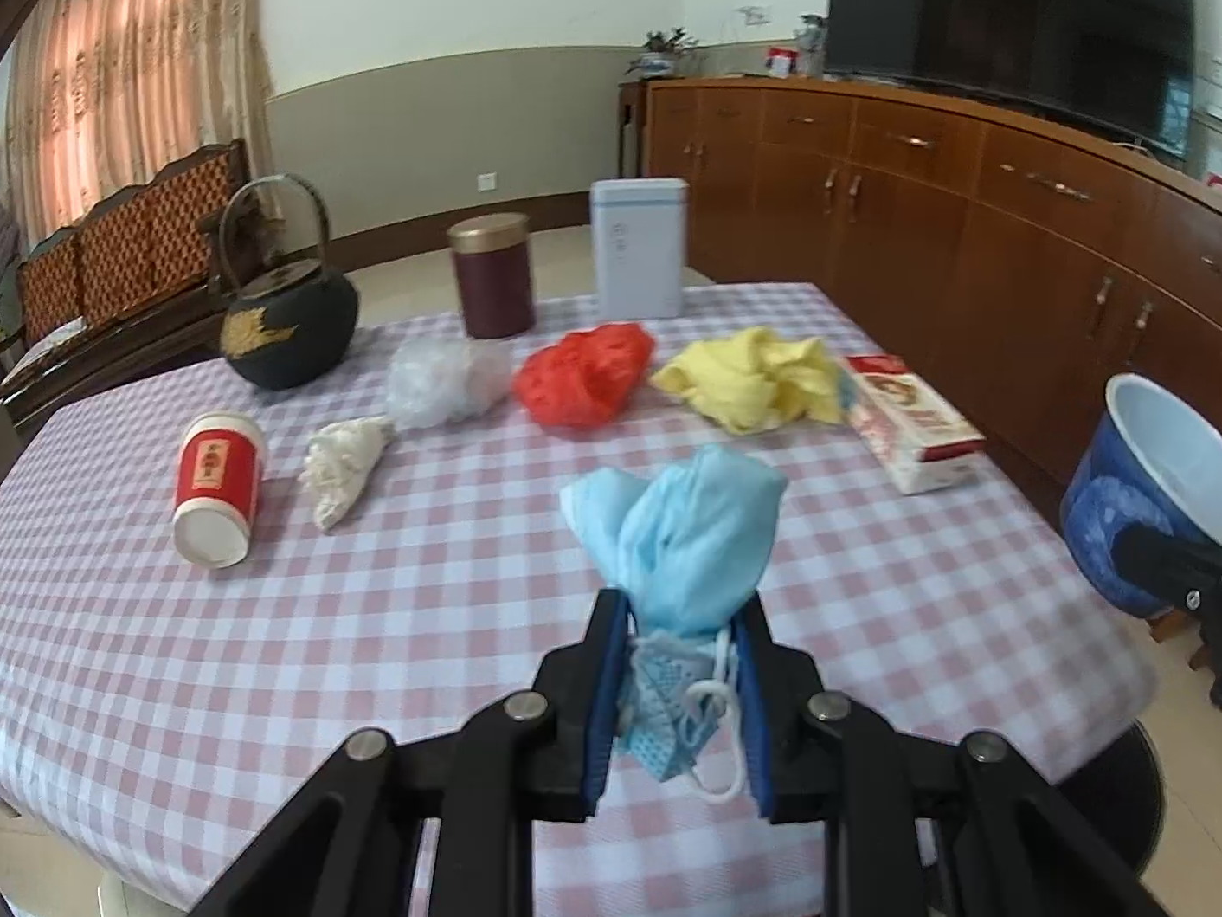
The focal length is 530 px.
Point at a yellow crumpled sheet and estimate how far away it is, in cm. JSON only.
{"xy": [751, 380], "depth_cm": 29.8}
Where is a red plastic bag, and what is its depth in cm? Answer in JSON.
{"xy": [587, 376], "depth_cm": 31.5}
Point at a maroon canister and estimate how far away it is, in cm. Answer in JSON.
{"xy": [493, 276], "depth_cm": 40.6}
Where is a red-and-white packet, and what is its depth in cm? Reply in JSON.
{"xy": [916, 423], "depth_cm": 28.8}
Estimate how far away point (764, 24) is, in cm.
158.1
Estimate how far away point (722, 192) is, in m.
1.613
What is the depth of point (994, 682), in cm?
19.2
